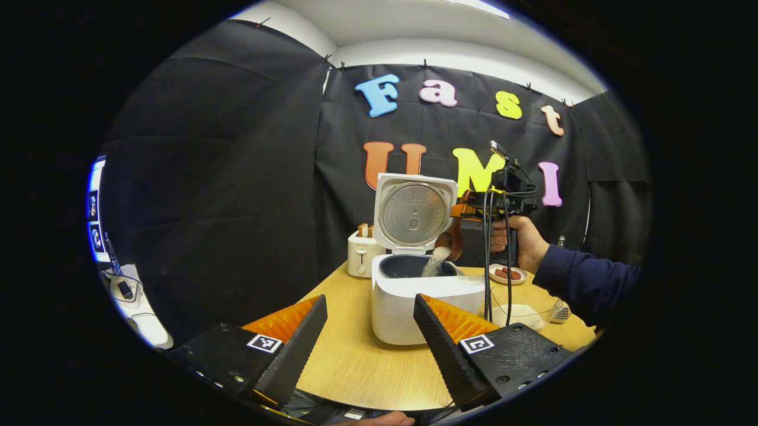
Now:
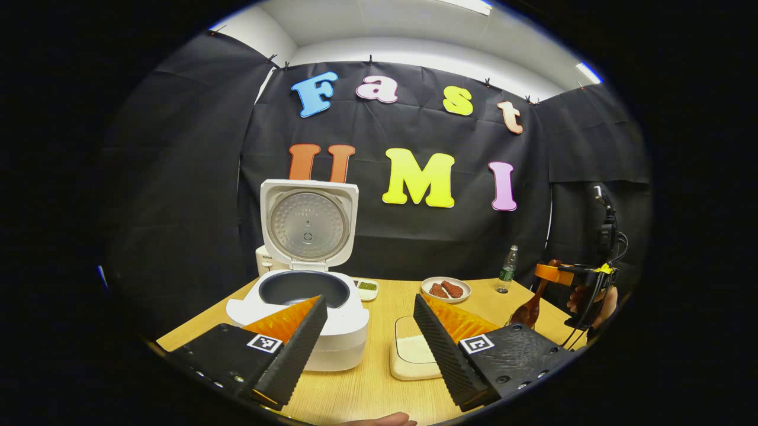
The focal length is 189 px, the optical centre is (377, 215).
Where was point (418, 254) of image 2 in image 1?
[482, 244]
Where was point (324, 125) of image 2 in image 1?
[393, 124]
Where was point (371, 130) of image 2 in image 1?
[437, 131]
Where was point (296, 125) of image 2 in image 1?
[366, 124]
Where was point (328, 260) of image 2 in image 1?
[427, 245]
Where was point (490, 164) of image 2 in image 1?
[540, 164]
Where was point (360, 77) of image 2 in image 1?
[419, 80]
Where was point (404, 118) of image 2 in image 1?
[465, 120]
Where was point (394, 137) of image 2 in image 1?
[458, 138]
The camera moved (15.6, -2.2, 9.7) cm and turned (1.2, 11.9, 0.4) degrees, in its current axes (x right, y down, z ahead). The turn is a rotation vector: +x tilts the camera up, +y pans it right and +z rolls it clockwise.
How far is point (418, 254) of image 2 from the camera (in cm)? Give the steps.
Same point in image 1: (482, 244)
Lens distortion: too large to triangulate
Depth by eye ≈ 82.2 cm
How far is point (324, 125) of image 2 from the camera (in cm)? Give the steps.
Same point in image 1: (393, 124)
Lens distortion: too large to triangulate
Depth by eye ≈ 77.3 cm
